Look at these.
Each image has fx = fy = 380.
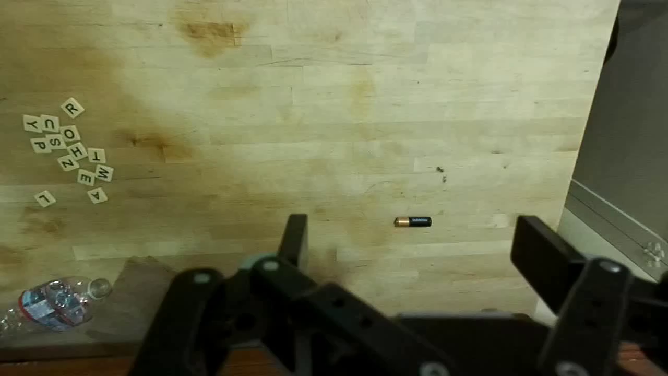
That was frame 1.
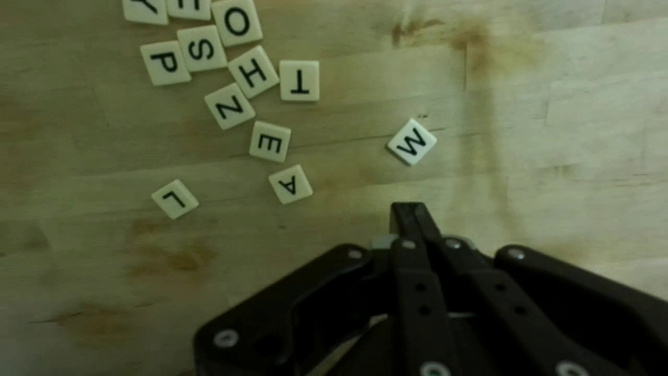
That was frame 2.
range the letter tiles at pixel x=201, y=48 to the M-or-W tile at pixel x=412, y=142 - 11 cm
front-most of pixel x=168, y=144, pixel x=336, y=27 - Pixel x=336, y=27
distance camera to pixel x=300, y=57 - 18 cm
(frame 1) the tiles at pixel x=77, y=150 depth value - 47 cm
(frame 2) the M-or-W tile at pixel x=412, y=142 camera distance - 20 cm
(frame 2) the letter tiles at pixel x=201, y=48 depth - 18 cm
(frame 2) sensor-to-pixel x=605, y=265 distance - 24 cm
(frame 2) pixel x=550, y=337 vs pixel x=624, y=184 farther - Pixel x=624, y=184
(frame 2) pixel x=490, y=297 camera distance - 9 cm
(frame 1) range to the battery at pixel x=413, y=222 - 55 cm
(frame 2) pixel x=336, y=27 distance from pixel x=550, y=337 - 15 cm
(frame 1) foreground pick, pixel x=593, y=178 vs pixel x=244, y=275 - Pixel x=244, y=275
